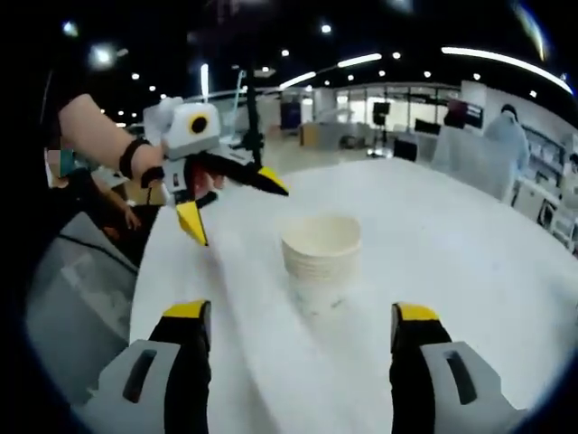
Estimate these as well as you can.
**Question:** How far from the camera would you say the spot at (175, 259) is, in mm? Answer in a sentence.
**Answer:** From the lens, the spot at (175, 259) is about 301 millimetres away.

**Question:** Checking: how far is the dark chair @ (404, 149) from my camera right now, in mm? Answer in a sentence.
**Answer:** The dark chair @ (404, 149) appears at a camera distance of 3537 millimetres.

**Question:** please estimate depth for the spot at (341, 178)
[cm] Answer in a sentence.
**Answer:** The z-distance from the camera to the spot at (341, 178) is 65 centimetres.

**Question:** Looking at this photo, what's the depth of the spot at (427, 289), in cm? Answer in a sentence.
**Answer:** In camera coordinates, the spot at (427, 289) has a depth of 22 centimetres.

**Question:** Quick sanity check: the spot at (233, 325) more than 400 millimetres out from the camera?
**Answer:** no

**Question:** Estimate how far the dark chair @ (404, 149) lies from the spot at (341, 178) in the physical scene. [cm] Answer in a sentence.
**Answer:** The distance of the spot at (341, 178) from the dark chair @ (404, 149) is about 385 centimetres.

